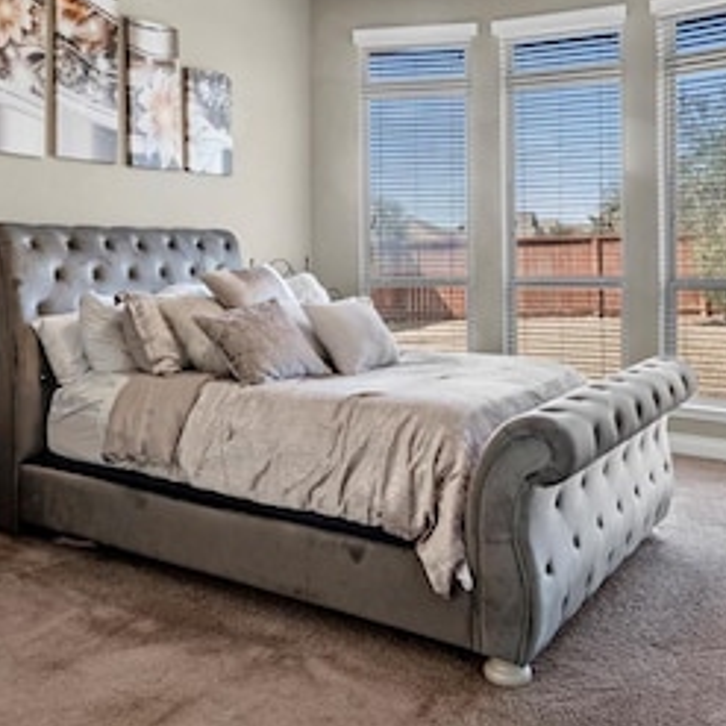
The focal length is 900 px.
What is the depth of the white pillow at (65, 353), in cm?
378.9
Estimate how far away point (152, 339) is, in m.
3.680
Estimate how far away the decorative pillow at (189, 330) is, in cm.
364.8
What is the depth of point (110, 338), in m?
3.787
